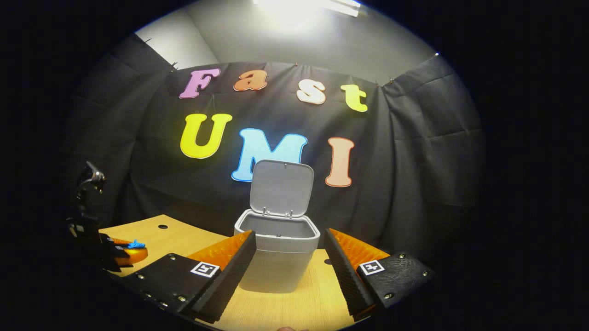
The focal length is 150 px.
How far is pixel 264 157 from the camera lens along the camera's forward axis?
0.722m

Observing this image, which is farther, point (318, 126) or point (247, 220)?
point (318, 126)

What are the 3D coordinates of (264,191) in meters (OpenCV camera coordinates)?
(-0.092, 0.085, 0.470)

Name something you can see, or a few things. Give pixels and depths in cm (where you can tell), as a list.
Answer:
- blue paper (136, 244)
- tabletop (276, 310)
- bin (277, 257): 27.2 cm
- lid (281, 187): 47.3 cm

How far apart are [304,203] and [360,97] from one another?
915 millimetres

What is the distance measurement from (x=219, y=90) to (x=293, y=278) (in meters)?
1.109

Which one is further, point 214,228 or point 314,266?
point 214,228

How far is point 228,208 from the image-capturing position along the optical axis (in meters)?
0.683

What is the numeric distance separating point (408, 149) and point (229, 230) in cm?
116.8

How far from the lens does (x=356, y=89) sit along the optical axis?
85.4 centimetres

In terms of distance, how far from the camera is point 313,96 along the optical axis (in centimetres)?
81.1

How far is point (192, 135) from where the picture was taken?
26.32 inches

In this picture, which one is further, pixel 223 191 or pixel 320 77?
pixel 320 77

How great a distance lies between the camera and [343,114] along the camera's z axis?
0.815 m

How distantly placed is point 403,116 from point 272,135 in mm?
886

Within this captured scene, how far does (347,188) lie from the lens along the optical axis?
0.778m

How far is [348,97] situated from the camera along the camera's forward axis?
0.835 meters

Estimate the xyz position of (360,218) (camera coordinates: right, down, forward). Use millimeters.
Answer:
(397, 327, 756)
